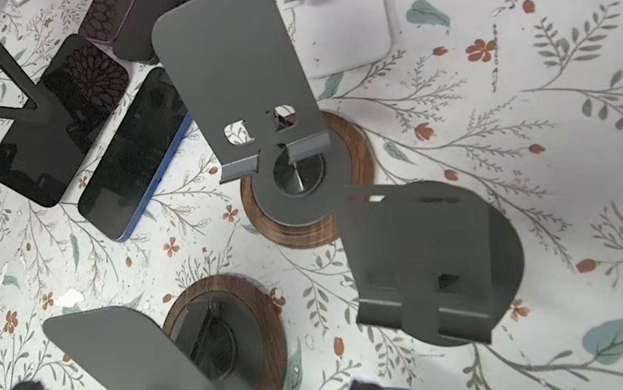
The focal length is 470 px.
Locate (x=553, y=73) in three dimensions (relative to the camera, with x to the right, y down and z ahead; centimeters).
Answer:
(13.4, -6.8, 30.5)

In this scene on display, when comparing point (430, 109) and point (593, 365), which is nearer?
point (593, 365)

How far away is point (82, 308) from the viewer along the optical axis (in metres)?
0.36

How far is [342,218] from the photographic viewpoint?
0.21 meters

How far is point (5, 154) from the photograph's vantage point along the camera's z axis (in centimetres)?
38.0

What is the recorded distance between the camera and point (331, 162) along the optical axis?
319mm

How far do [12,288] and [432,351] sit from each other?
1.173 ft

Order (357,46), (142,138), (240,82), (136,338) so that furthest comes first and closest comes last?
(142,138), (357,46), (240,82), (136,338)

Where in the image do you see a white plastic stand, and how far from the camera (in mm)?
(349,28), 348 mm

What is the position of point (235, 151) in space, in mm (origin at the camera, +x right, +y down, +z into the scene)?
(-47, -25, 276)

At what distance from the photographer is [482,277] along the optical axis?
0.22 meters

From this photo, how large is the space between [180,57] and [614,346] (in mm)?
241

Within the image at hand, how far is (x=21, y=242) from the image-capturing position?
408 millimetres

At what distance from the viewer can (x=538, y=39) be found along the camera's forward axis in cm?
31.4

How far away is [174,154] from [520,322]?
0.840 feet

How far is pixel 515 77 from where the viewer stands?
311 millimetres

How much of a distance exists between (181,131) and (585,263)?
270 millimetres

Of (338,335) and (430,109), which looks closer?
(338,335)
